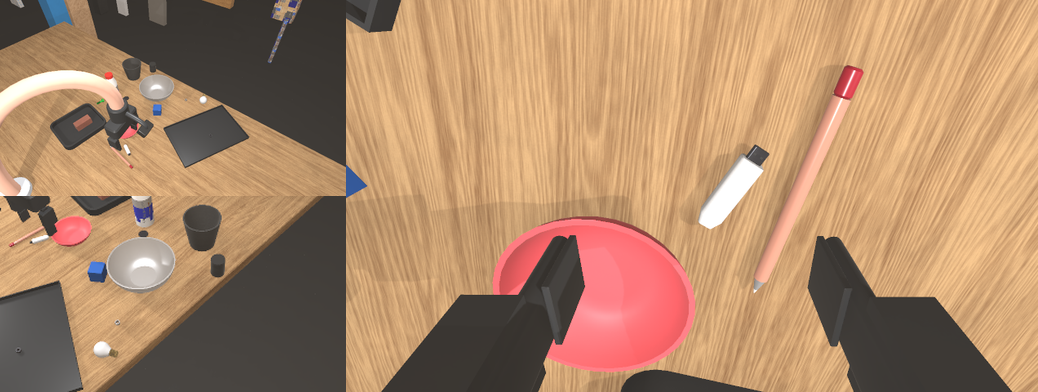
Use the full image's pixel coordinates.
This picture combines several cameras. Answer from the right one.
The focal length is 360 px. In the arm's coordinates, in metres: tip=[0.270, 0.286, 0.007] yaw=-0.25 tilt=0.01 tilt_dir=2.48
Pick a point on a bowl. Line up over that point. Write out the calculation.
Bowl: pixel (617, 295)
Spot straight below the gripper: (696, 195)
Offset right in the image ≈ -0.044 m
Offset up in the image ≈ -0.062 m
Image right, in the arm's axes = (cos(yaw), sin(yaw)) = (cos(-0.25), sin(-0.25)) = (0.969, -0.247)
Image up, in the arm's axes = (-sin(yaw), cos(yaw)) = (0.247, 0.969)
Move = offset right × image right + offset up × image up = -0.044 × (0.969, -0.247) + (-0.062) × (0.247, 0.969) = (-0.058, -0.049) m
Goal = tip + move = (0.270, 0.286) + (-0.058, -0.049) = (0.212, 0.237) m
Distance to move = √((-0.058)² + (-0.049)²) = 0.076 m
Lined up to begin with (within 0.02 m)? 0.076 ≥ 0.02, so no
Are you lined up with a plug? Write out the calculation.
Plug: pixel (732, 187)
Spot straight below the gripper: (696, 195)
Offset right in the image ≈ 0.016 m
Offset up in the image ≈ 0.008 m
Image right, in the arm's axes = (cos(yaw), sin(yaw)) = (cos(-0.25), sin(-0.25)) = (0.969, -0.247)
Image up, in the arm's axes = (-sin(yaw), cos(yaw)) = (0.247, 0.969)
Move = offset right × image right + offset up × image up = 0.016 × (0.969, -0.247) + 0.008 × (0.247, 0.969) = (0.017, 0.004) m
Goal = tip + move = (0.270, 0.286) + (0.017, 0.004) = (0.287, 0.290) m
Distance to move = √(0.017² + 0.004²) = 0.017 m
Lined up (within 0.02 m)? 0.017 < 0.02, so yes
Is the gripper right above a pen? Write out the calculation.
Pen: pixel (808, 171)
Spot straight below the gripper: (696, 195)
Offset right in the image ≈ 0.050 m
Offset up in the image ≈ 0.017 m
Image right, in the arm's axes = (cos(yaw), sin(yaw)) = (cos(-0.25), sin(-0.25)) = (0.969, -0.247)
Image up, in the arm's axes = (-sin(yaw), cos(yaw)) = (0.247, 0.969)
Move = offset right × image right + offset up × image up = 0.050 × (0.969, -0.247) + 0.017 × (0.247, 0.969) = (0.053, 0.004) m
Goal = tip + move = (0.270, 0.286) + (0.053, 0.004) = (0.323, 0.290) m
Distance to move = √(0.053² + 0.004²) = 0.053 m
Lined up (within 0.02 m)? 0.053 ≥ 0.02, so no
